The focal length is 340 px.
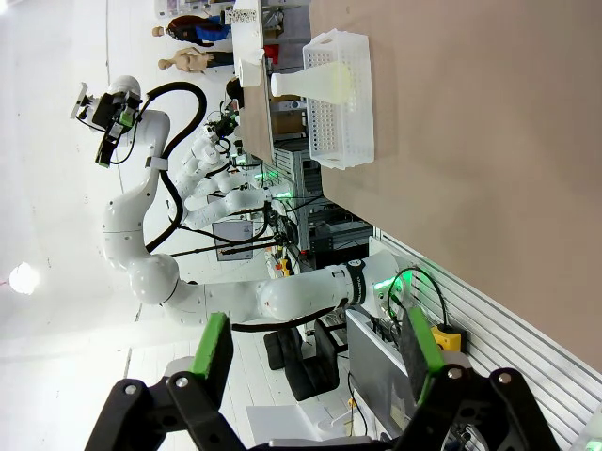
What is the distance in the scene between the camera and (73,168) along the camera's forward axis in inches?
121.58

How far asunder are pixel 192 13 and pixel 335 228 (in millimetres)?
2669

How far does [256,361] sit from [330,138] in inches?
93.26

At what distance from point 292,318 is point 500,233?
52.8cm

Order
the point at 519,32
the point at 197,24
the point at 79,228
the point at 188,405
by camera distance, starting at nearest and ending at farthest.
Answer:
the point at 188,405, the point at 519,32, the point at 197,24, the point at 79,228

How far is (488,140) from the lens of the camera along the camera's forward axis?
392 mm

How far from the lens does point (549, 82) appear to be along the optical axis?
27.7 centimetres

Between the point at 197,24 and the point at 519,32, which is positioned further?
the point at 197,24

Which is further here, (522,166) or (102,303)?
(102,303)

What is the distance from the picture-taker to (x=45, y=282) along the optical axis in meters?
3.260

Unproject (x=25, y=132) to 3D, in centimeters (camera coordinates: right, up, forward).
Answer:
(-304.7, 109.3, 276.2)

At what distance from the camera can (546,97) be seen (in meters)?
0.287

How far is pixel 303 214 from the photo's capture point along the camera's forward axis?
1.917m

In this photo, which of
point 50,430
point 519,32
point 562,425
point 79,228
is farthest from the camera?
point 79,228

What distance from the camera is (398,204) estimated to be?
2.115 ft

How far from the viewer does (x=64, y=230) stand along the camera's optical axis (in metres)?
3.219

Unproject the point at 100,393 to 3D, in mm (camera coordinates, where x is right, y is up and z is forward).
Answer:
(-1692, -1357, 2281)

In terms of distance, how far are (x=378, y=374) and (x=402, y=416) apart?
0.550 ft

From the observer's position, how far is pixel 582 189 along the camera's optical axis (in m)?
0.269

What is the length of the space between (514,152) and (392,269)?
0.585 meters

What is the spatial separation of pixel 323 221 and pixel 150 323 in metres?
2.132

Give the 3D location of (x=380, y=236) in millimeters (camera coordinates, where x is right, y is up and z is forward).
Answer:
(232, -15, 999)

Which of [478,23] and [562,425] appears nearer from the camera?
[478,23]
